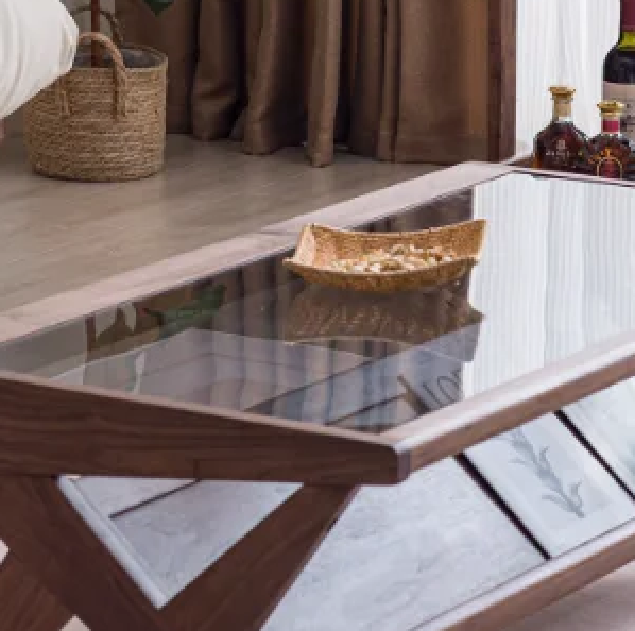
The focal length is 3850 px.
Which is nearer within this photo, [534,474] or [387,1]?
[534,474]

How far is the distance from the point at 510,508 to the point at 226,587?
730mm

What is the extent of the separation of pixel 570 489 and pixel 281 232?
1.34 feet

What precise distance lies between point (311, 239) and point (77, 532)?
0.73 m

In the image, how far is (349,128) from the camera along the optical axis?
25.9 feet

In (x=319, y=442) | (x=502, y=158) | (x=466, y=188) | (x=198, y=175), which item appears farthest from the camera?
(x=198, y=175)

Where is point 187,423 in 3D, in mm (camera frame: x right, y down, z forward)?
(-105, 87, 3112)

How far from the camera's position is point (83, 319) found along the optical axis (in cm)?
356

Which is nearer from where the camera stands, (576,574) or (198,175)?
(576,574)

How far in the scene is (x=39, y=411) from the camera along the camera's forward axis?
3.21 m

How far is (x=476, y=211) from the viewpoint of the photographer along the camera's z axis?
4307 mm

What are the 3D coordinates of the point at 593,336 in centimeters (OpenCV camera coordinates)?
(26, 2, 356)

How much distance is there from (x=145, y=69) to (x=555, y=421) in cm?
344

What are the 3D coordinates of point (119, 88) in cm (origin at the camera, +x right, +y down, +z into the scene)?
(-38, -43, 733)

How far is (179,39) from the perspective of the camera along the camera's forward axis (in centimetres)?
807

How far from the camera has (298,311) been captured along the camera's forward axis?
144 inches

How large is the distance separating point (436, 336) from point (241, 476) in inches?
19.4

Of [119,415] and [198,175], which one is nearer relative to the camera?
[119,415]

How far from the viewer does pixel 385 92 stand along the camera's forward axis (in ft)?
25.2

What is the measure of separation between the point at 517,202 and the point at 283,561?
1256mm

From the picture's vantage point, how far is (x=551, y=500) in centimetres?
395

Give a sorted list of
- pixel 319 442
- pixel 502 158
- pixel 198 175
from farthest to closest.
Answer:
pixel 198 175
pixel 502 158
pixel 319 442

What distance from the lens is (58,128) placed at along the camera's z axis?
24.1 feet
